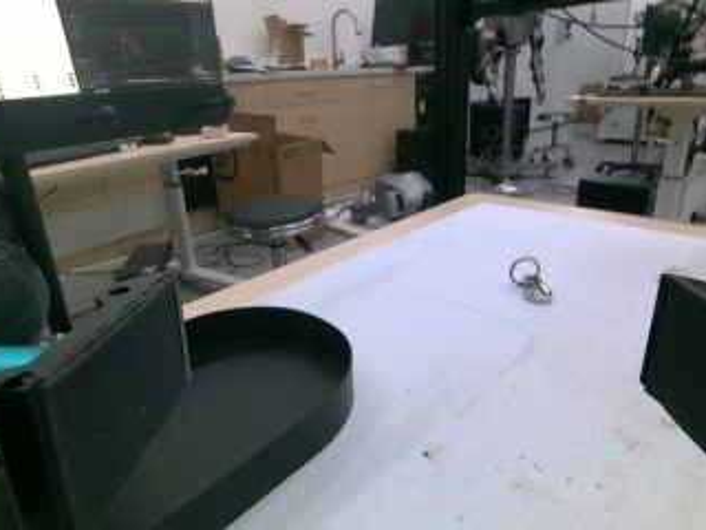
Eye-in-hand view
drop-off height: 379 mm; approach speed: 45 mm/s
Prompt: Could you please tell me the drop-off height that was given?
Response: The drop-off height given is 379 mm.

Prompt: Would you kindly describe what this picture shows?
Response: The picture shows a white-topped table with a black tray and a small metal ring item on it, in a cluttered room with desks, screens, a stool, cabinets and cardboard boxes in the background.

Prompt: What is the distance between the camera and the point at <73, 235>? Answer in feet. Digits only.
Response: 5.5

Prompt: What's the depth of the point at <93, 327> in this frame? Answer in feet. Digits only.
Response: 0.2

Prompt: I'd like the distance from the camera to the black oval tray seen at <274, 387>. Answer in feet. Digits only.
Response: 1.1

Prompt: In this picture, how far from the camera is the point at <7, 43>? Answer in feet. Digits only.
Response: 4.5

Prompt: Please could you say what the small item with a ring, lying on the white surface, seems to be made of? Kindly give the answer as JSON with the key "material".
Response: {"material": "metal"}

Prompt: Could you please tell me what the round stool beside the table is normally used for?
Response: It is normally used for sitting on.

